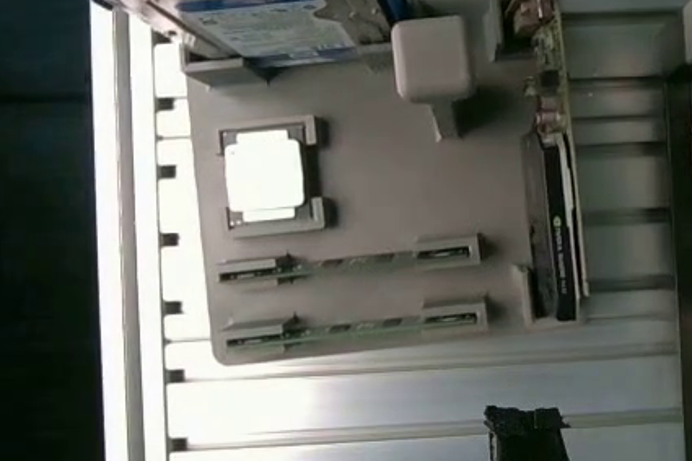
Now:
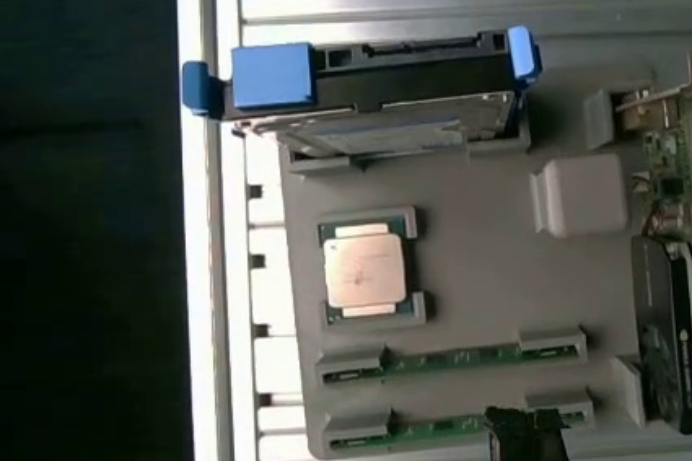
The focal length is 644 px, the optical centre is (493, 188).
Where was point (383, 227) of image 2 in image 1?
[283, 133]
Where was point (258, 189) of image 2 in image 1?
[166, 102]
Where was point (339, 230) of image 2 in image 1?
[240, 136]
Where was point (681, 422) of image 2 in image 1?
[557, 309]
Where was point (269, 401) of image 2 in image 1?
[176, 310]
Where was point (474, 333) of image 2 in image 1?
[374, 240]
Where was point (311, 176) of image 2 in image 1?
[215, 85]
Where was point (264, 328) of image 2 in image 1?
[172, 237]
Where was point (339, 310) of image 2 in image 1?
[239, 214]
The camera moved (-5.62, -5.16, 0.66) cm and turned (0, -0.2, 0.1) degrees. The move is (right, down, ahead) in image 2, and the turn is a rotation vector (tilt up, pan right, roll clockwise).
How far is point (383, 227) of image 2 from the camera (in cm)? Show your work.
In image 1: (283, 133)
Lens distortion: small
Corrected for the turn = (283, 133) rotated by (0, 0.2, -0.1) degrees = (285, 133)
Disparity in x = 285 - 383 = -98 px
Pixels from centre = 285 - 493 = -208 px
Depth = (focal length × move right - pixels from centre × move ahead) / disparity = (644 × (-5.62) - (-208) × 0.66) / (-98) = (-3619.28 - (-137.28)) / (-98) = -3482 / (-98) = 35.5 cm
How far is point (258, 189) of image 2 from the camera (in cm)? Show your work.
In image 1: (166, 102)
Lens distortion: small
Corrected for the turn = (166, 102) rotated by (0, 0.2, -0.1) degrees = (169, 103)
Disparity in x = 169 - 258 = -89 px
Pixels from centre = 169 - 493 = -324 px
Depth = (focal length × move right - pixels from centre × move ahead) / disparity = (644 × (-5.62) - (-324) × 0.66) / (-89) = (-3619.28 - (-213.84)) / (-89) = -3405.44 / (-89) = 38.3 cm
